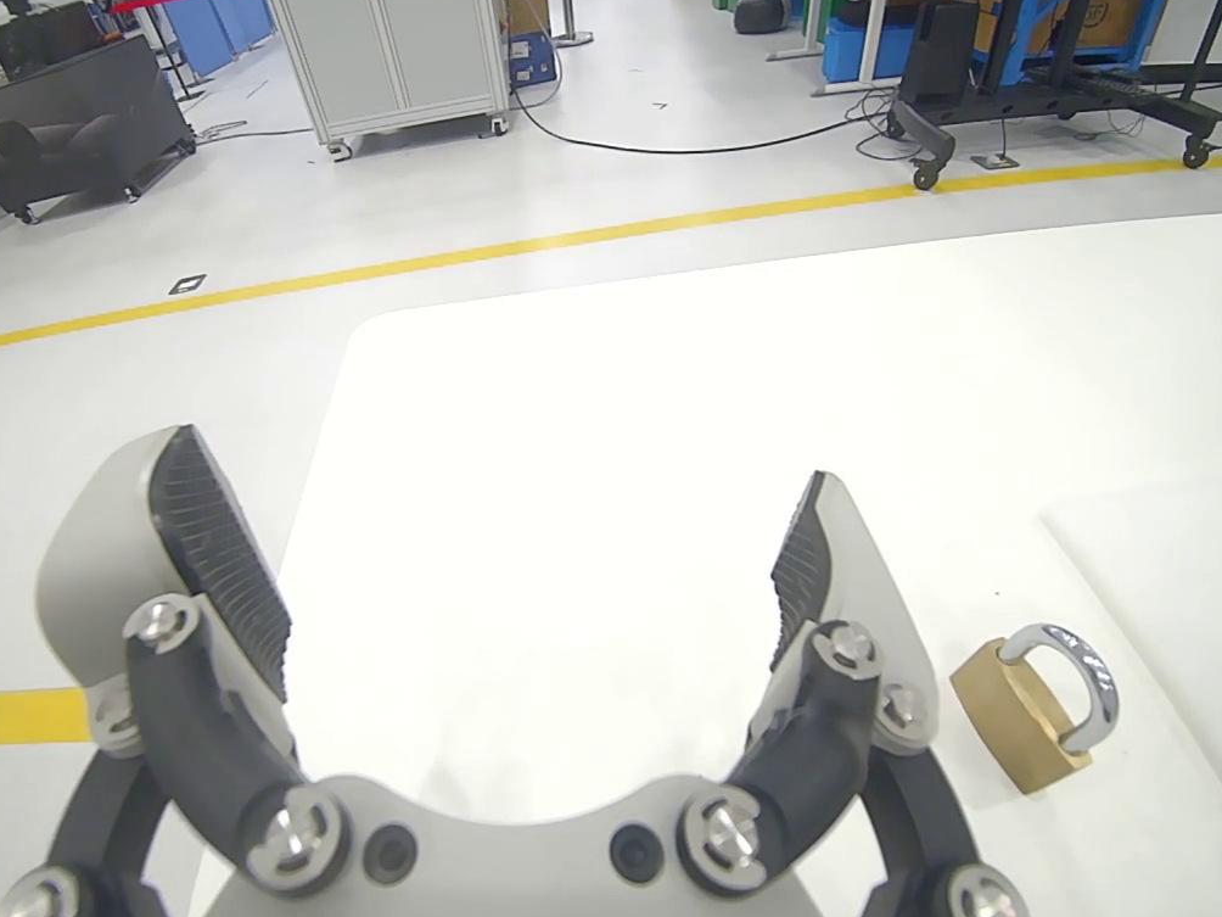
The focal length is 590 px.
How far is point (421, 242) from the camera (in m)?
2.151
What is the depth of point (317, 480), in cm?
34.5
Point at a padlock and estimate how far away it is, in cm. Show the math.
Location: (1022, 719)
Opposite edges: (1009, 637), (1079, 770)
Span in the image = √((1079 − 1009)² + (770 − 637)²) = 150 px
Physical span ≈ 4.5 cm
Distance = focal length × physical span / span in the image = 590 × 4.5 / 150 = 17.7 cm
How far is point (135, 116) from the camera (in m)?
3.116
